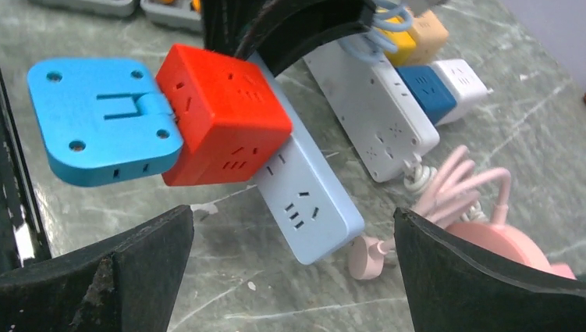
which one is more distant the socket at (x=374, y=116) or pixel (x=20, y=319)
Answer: The socket at (x=374, y=116).
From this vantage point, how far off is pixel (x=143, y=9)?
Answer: 15.1 inches.
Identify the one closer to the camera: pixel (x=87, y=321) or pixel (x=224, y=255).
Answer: Pixel (x=87, y=321).
